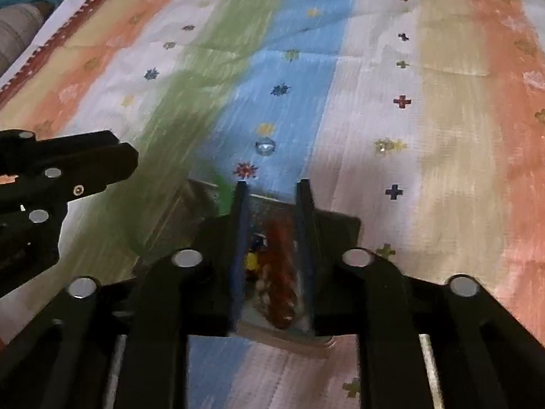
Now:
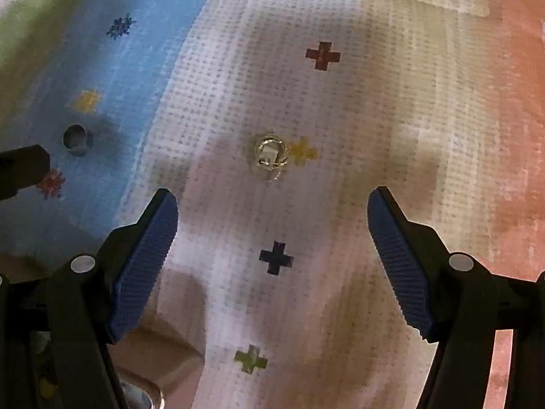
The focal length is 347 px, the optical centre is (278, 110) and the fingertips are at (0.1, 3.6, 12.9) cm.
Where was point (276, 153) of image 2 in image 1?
[386, 146]
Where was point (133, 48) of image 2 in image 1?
[293, 100]
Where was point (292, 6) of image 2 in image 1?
[382, 78]
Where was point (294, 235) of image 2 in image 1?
[402, 181]
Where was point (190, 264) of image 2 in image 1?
[348, 199]
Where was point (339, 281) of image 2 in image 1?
[429, 202]
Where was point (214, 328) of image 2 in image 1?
[366, 230]
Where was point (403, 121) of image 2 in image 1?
[449, 129]
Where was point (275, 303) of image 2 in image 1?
[398, 214]
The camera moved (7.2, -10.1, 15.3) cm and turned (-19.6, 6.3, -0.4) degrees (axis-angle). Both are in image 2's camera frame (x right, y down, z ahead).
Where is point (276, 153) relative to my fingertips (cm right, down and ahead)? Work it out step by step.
Match in image 1: (386, 146)
Lens distortion: small
With the camera's turn undone = (386, 146) rotated by (19.6, -6.3, 0.4) degrees = (347, 27)
Shift in y = 27 - 153 = -126 px
Pixels from centre = 27 - 110 = -83 px
Depth = (focal length × move down - pixels from centre × move ahead) / shift = (347 × (-10.1) - (-83) × 15.3) / (-126) = (-3504.7 - (-1269.9)) / (-126) = -2234.8 / (-126) = 17.7 cm
Right of the camera = (x - centre x) × depth / focal length = (276 - 278) × 17.7 / 347 = -0.1 cm
Down from the camera = (y - centre y) × depth / focal length = (153 - 110) × 17.7 / 347 = 2.2 cm
From the fingertips = (right, down, depth) - fingertips = (-0.1, 2.2, 17.7) - (0.1, 3.6, 12.9) = (-0.2, -1.4, 4.8) cm
Between the fingers? no
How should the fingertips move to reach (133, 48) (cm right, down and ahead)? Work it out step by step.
Match in image 1: (293, 100)
Lens distortion: too large to triangulate
Depth ≈ 21.2 cm
Right of the camera ≈ -9.6 cm
Down from the camera ≈ -4.1 cm
From the fingertips = (right, down, depth) - fingertips = (-9.6, -4.1, 21.2) - (0.1, 3.6, 12.9) = (-9.7, -7.7, 8.3) cm
Between the fingers? no
